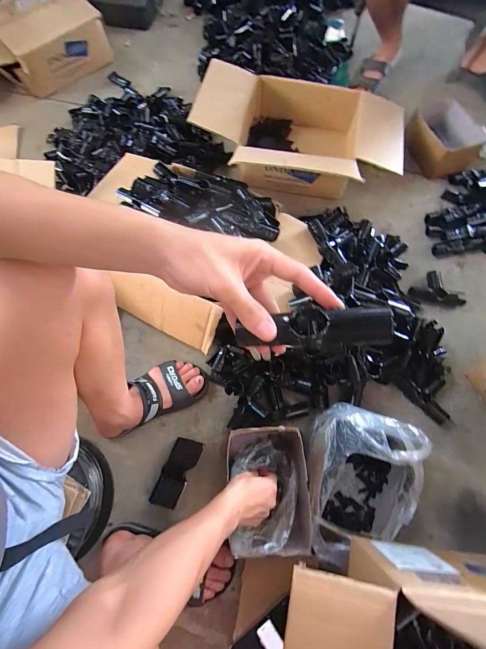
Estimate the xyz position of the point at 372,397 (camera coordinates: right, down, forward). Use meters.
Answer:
(0.313, 0.175, 0.717)

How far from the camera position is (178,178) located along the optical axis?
2.248 feet

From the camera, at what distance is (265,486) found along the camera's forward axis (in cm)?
53.0

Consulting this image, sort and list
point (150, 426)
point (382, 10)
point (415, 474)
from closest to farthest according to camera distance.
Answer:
1. point (415, 474)
2. point (150, 426)
3. point (382, 10)

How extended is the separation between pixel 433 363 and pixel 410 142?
0.647 meters

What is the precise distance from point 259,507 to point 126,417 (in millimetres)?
293

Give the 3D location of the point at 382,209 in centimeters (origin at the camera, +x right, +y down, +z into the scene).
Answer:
(43.4, -35.8, 91.8)

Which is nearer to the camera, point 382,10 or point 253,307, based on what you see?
point 253,307

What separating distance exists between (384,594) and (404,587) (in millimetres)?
28

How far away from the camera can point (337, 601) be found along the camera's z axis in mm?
391

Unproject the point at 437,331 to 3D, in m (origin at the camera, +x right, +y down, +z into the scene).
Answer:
(0.446, 0.016, 0.682)

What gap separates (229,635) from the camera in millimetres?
542

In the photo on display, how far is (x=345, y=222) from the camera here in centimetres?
76.9

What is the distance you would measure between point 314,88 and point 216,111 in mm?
333

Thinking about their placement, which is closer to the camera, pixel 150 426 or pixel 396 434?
pixel 396 434

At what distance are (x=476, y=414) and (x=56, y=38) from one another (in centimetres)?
167.4

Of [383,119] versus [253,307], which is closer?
[253,307]

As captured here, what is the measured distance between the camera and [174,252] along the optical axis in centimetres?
24.3

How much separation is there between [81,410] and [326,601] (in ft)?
1.910

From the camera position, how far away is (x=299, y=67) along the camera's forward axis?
1.006 meters

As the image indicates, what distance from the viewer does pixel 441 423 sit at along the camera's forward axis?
0.658m

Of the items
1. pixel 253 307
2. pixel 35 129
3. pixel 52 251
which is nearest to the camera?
pixel 253 307

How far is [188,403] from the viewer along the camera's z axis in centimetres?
66.9
